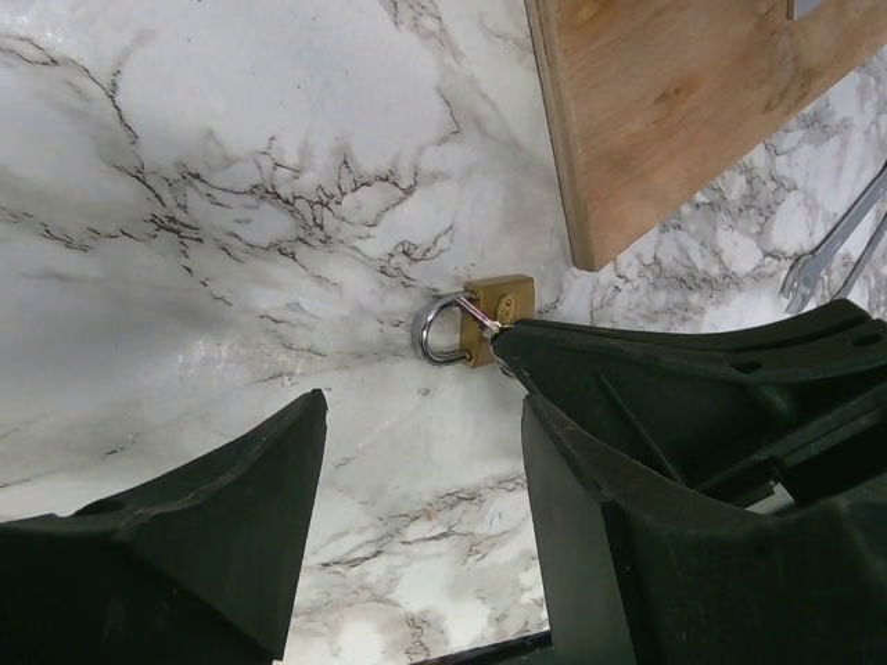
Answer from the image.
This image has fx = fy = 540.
Looking at this photo, what's the depth of the yellow lock (metres)? Roughly is fine. Leave out the unit.
0.22
Is the yellow lock left or right of the robot hand?
right
